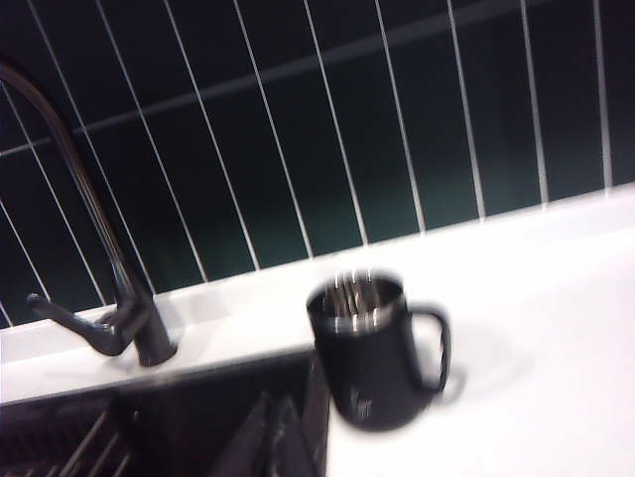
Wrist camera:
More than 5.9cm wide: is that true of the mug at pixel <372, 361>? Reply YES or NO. YES
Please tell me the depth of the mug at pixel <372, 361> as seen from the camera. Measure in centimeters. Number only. 34.6
